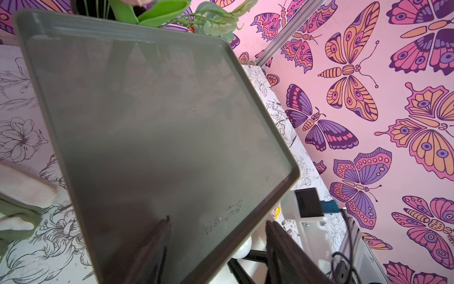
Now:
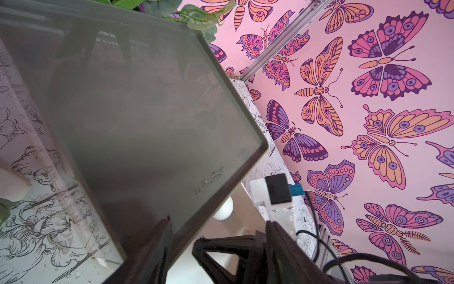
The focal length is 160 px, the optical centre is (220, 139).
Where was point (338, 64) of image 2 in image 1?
[374, 35]
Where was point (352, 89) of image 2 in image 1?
[391, 65]
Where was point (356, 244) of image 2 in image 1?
[392, 239]
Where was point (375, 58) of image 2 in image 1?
[424, 23]
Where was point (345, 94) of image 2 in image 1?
[381, 71]
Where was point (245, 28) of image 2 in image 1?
[260, 7]
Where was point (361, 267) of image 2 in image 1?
[397, 263]
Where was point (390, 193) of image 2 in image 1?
[437, 184]
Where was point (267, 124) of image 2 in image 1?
[287, 111]
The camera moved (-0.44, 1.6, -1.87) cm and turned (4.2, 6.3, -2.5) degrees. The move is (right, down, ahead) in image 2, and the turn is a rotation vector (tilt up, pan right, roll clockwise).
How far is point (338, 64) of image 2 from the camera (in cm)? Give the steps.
Match in image 1: (374, 35)
Lens distortion: small, but non-square pixels can throw off triangulation
Depth by eye ≈ 56.7 cm
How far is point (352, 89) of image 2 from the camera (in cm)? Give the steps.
Match in image 1: (391, 65)
Lens distortion: small, but non-square pixels can throw off triangulation
Depth by eye ≈ 55.2 cm
